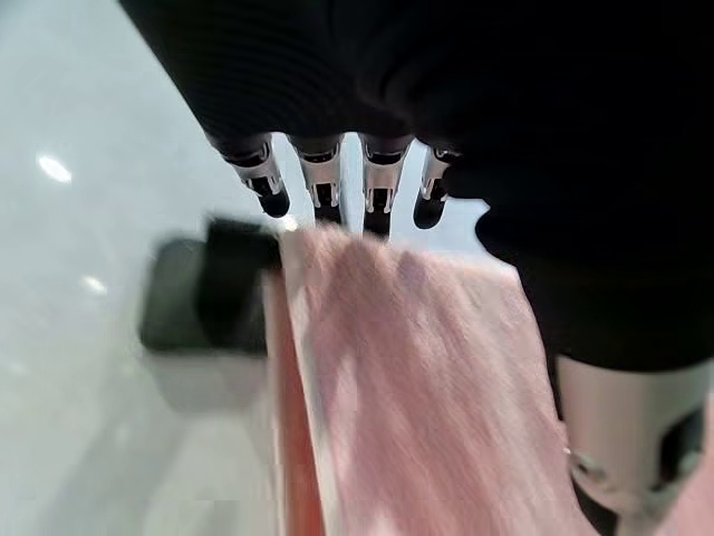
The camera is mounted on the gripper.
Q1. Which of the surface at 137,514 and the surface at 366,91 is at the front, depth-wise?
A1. Looks like the surface at 366,91.

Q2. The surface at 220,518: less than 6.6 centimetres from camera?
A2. no

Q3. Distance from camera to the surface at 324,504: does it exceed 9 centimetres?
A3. yes

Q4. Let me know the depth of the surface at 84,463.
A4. I'd say 15 centimetres.

